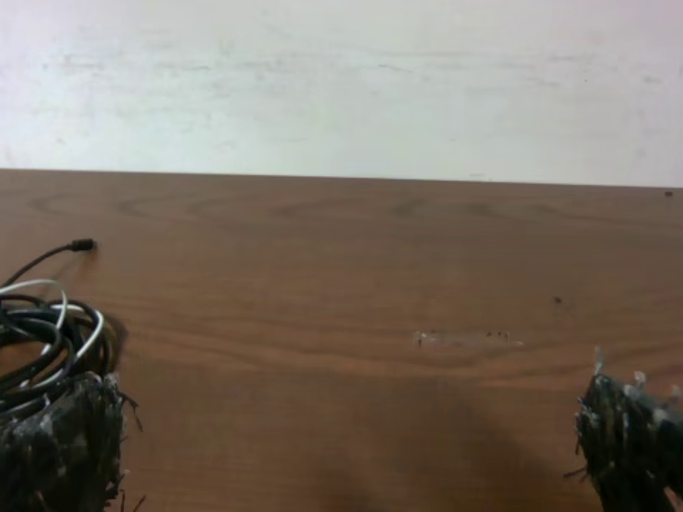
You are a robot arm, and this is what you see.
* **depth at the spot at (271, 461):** 10 in.
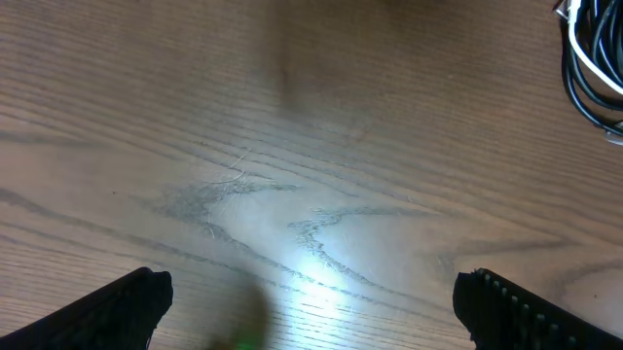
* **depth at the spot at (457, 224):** 10 in.
